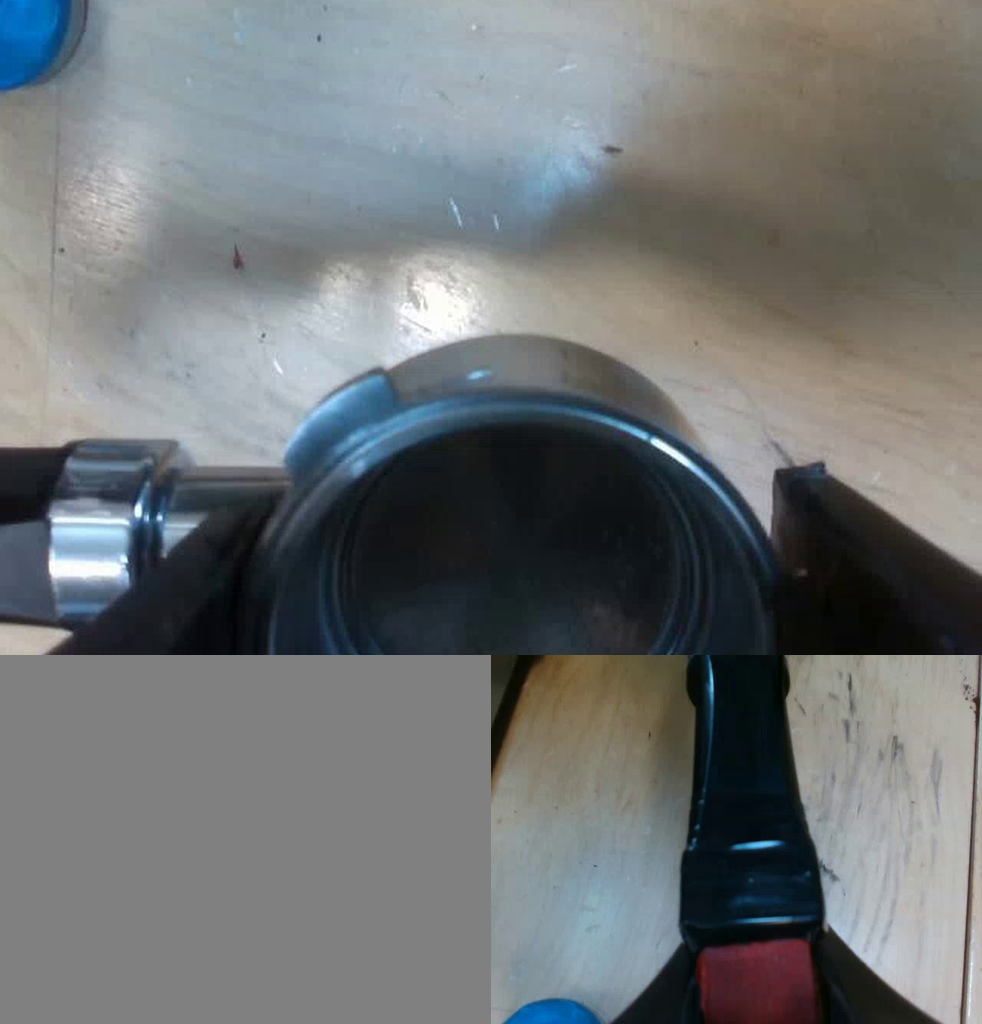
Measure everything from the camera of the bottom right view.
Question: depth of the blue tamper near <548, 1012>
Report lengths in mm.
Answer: Close to 194 mm.

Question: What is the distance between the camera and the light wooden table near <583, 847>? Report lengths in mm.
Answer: Somewhere near 233 mm.

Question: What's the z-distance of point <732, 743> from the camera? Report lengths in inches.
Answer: It's roughly 3.8 in from the lens.

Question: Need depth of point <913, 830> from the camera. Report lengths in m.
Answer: It's 0.238 m away.

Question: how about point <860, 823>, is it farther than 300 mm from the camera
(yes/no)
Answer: No

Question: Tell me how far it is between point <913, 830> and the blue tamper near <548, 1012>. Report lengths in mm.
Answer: ~189 mm

